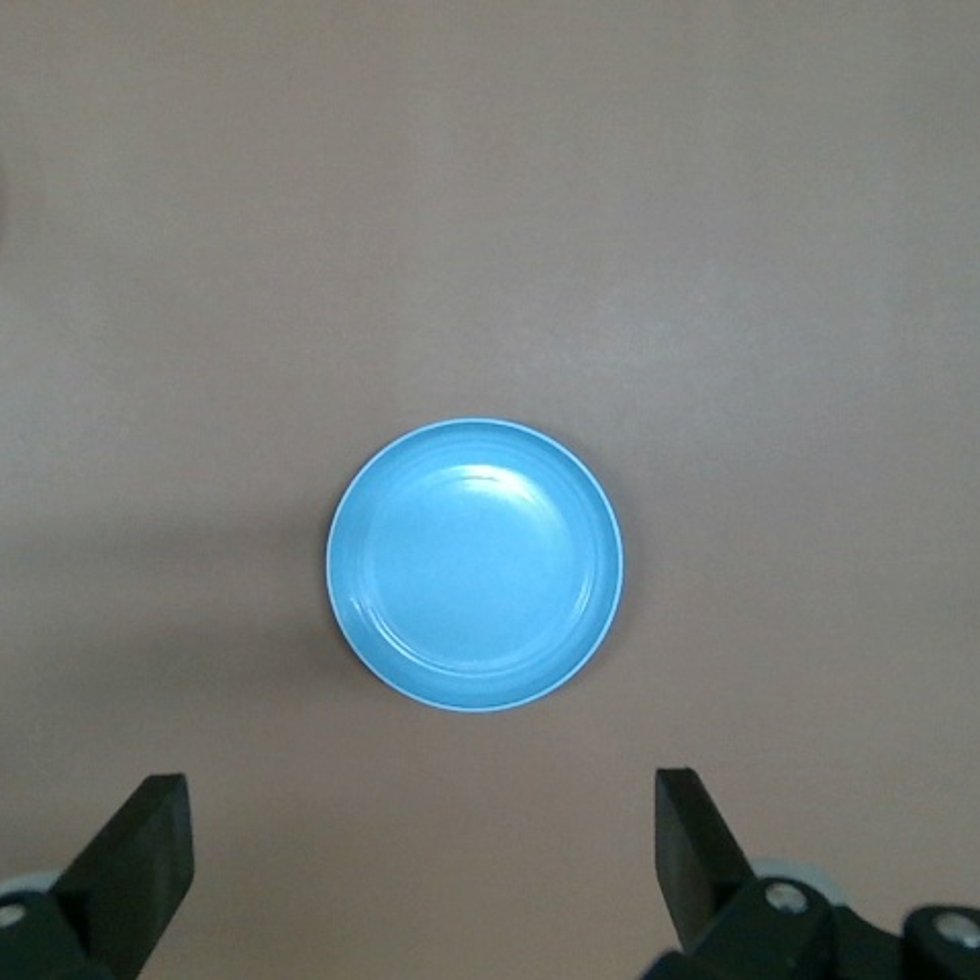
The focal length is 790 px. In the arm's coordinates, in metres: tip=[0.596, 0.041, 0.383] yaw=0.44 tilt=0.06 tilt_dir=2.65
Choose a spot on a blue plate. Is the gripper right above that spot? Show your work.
Blue plate: pixel (474, 564)
Going straight down, the gripper lands at: (478, 544)
Error right in the image ≈ -0.002 m
Error up in the image ≈ -0.014 m
Image right, in the arm's axes = (cos(yaw), sin(yaw)) = (cos(0.44), sin(0.44)) = (0.905, 0.426)
Image up, in the arm's axes = (-sin(yaw), cos(yaw)) = (-0.426, 0.905)
Move = error right · image right + error up · image up = -0.002 · (0.905, 0.426) + (-0.014) · (-0.426, 0.905) = (0.004, -0.014) m
New position = tip + move = (0.596, 0.041) + (0.004, -0.014) = (0.600, 0.027) m
Length of the move = √(0.004² + (-0.014)²) = 0.015 m
Lined up (within 0.02 m)? 0.015 < 0.02, so yes
